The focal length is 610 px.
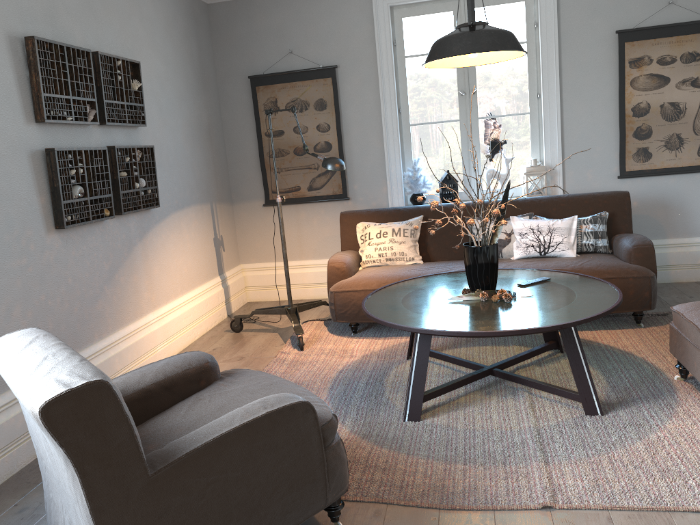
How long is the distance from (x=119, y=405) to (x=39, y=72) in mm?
2180

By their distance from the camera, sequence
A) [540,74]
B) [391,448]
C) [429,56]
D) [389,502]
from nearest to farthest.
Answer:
[389,502] → [391,448] → [429,56] → [540,74]

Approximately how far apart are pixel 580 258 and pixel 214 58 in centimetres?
347

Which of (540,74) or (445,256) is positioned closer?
(445,256)

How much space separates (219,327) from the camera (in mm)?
4843

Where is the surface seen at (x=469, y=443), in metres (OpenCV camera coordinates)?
(0.51, 0.79, 2.60)

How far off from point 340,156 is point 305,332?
1693 mm

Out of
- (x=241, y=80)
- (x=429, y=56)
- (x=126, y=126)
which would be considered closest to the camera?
(x=429, y=56)

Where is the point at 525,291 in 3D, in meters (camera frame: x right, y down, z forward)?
(0.91, 0.17, 3.15)

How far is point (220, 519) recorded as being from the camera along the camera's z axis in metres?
1.71

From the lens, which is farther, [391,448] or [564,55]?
[564,55]

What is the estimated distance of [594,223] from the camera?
4.23 m

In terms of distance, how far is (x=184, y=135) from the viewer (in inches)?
183

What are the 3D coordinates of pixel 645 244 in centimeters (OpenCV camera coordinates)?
(189, -9, 388)

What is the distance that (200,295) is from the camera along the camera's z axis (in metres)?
4.72

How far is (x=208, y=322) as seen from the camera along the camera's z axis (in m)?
4.80

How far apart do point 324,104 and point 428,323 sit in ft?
9.74

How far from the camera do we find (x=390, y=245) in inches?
176

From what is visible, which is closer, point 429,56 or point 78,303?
point 429,56

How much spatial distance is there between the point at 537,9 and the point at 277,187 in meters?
2.54

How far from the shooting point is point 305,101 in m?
5.20

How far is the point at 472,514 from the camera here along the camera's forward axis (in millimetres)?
2118

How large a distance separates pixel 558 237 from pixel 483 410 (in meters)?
1.71
